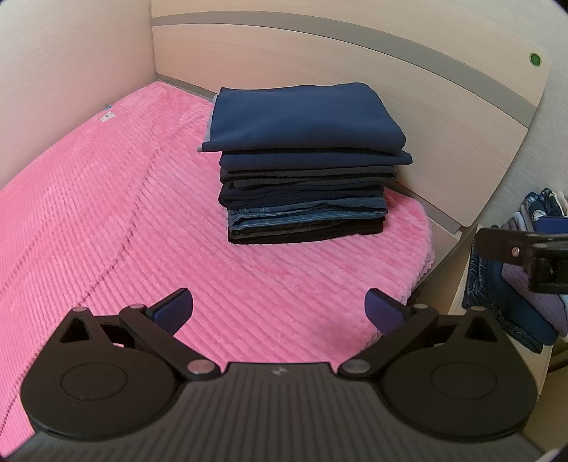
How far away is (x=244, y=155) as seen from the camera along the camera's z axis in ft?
1.311

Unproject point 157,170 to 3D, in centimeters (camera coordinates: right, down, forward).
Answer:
(-34.3, -16.4, 63.1)

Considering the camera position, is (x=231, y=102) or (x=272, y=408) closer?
(x=272, y=408)

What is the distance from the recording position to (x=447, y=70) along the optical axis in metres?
0.373

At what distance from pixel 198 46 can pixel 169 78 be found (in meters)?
0.337

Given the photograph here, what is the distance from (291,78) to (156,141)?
443 millimetres

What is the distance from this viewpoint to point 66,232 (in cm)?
50.4

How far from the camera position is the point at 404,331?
7.6 cm

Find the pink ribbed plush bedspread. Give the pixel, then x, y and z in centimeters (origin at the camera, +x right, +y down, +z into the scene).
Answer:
[107, 220], at (-42.2, -2.6, 51.9)

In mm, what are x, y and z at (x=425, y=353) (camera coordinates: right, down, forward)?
(40, 35, 61)

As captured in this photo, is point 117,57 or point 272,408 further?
point 117,57

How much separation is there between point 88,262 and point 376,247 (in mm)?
606

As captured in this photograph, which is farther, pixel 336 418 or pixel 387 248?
pixel 387 248

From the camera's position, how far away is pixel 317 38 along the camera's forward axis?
517mm

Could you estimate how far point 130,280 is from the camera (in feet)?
1.452

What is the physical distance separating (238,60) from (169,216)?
566 millimetres

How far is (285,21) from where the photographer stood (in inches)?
20.94

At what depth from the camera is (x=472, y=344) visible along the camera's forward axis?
6.0 cm
